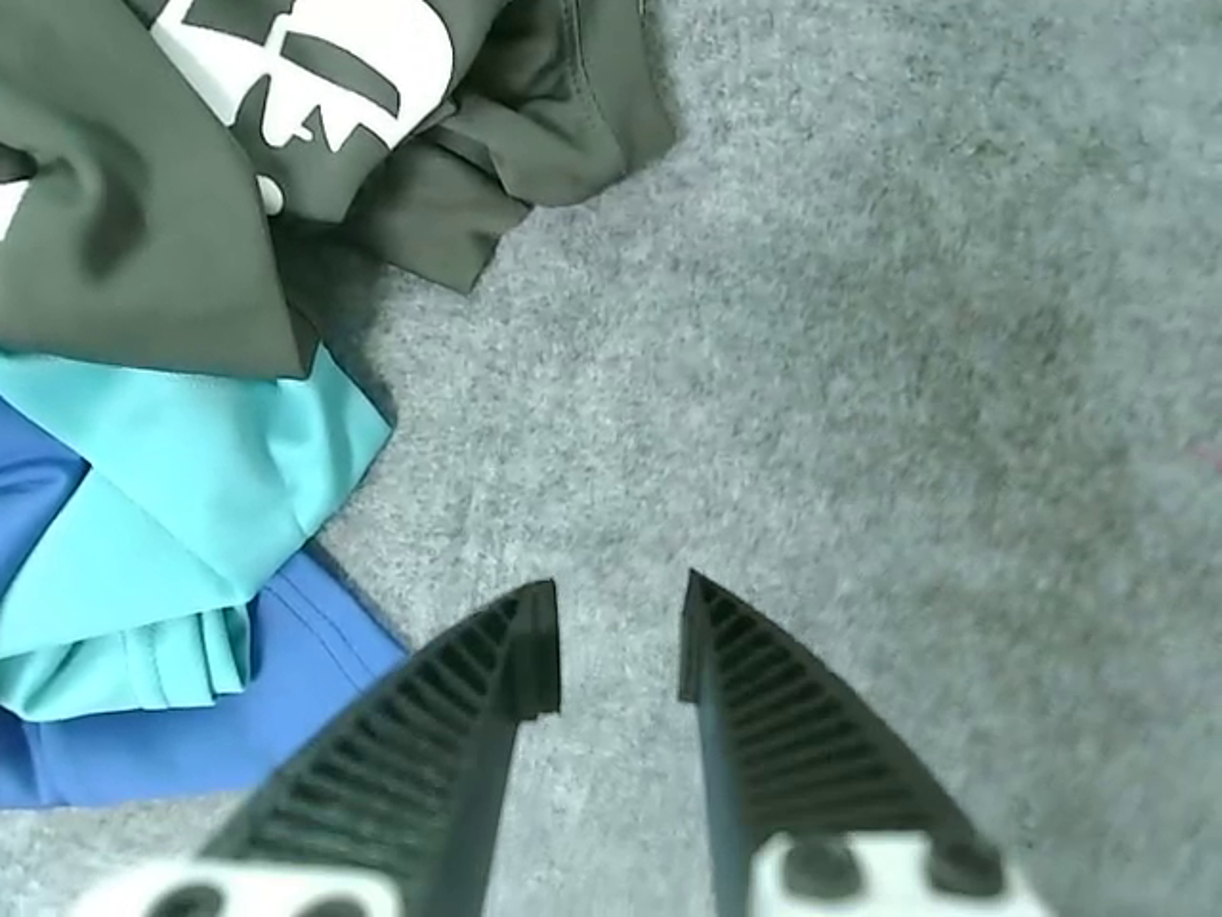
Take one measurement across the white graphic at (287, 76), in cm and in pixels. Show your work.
Physical size ≈ 5.6 cm
Opposite edges: (186, 76), (449, 76)
Apparent size = 449 - 186 = 263 px
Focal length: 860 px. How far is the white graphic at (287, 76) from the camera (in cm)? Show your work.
Depth = focal length * physical size / apparent size = 860 * 5.6 / 263 = 18.3 cm
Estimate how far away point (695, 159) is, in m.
0.23
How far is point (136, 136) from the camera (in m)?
0.18
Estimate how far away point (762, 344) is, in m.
0.24
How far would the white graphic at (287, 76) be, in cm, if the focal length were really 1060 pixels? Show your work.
Depth = focal length * physical size / apparent size = 1060 * 5.6 / 263 = 22.6 cm
